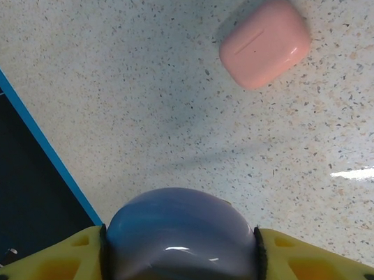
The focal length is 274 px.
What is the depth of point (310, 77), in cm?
18.9
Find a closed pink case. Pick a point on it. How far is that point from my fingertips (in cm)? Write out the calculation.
Where the fingertips would meet: at (184, 245), depth ≈ 9.3 cm
Closed pink case: at (265, 42), depth ≈ 17.6 cm
Forward = object depth − fingertip depth = 17.6 − 9.3 = 8.3 cm
Right of the fingertips ≈ 5.4 cm
Down from the fingertips ≈ -10.0 cm
Distance = √(forward² + right² + down²) = √(8.3² + 5.4² + (-10.0)²) = 14.1 cm
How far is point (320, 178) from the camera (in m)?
0.22
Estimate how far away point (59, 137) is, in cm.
47.9
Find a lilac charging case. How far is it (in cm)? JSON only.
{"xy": [179, 242], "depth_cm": 7.3}
